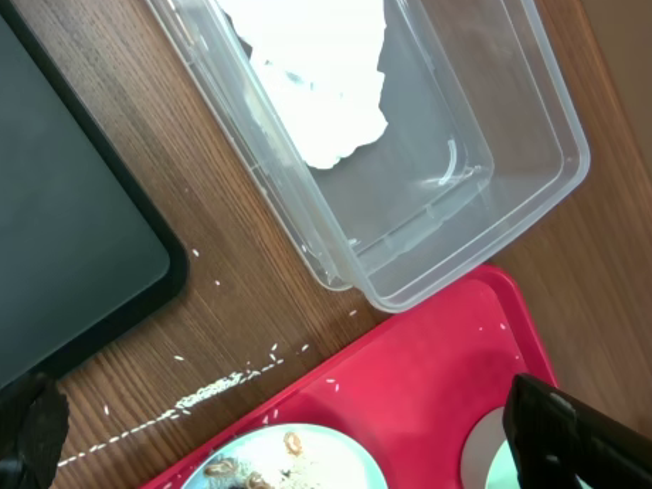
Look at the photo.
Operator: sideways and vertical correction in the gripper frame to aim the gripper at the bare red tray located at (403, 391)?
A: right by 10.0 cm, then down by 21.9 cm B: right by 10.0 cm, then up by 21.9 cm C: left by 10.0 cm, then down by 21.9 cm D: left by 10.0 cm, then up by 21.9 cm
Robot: A: right by 10.0 cm, then down by 21.9 cm
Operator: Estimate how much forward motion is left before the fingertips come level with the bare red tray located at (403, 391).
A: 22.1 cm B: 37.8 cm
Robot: A: 22.1 cm
